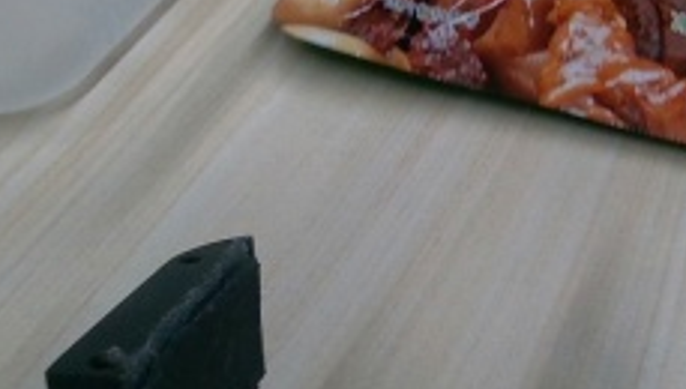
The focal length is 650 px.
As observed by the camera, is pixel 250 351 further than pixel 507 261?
No

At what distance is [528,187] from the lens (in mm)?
150

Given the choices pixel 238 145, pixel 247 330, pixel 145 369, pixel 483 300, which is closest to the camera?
pixel 145 369

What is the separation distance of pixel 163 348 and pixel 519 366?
0.265 feet

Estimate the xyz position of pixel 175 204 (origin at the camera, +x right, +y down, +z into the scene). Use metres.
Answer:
(-0.035, 0.002, 0.147)

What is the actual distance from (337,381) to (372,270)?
0.025 metres

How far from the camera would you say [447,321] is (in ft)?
0.433

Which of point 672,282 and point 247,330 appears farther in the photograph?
point 672,282

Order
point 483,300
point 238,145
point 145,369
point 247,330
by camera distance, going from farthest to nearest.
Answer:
point 238,145 > point 483,300 > point 247,330 > point 145,369

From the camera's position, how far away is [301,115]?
161 millimetres

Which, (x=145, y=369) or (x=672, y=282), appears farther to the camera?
(x=672, y=282)

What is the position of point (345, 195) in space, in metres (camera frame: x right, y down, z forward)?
(0.001, 0.000, 0.149)

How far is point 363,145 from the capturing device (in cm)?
15.6

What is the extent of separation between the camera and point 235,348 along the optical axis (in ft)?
0.275

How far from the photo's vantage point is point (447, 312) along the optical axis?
0.437 feet

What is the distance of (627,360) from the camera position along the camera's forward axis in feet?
0.415

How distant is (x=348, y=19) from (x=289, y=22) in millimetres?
15

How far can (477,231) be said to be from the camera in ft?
0.471

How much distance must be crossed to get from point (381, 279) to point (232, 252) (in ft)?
0.182

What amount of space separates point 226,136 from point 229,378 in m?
0.084

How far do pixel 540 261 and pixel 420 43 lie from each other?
0.063 meters

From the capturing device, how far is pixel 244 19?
0.177m

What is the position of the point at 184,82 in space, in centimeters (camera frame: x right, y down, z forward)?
(-3.7, -2.7, 16.6)
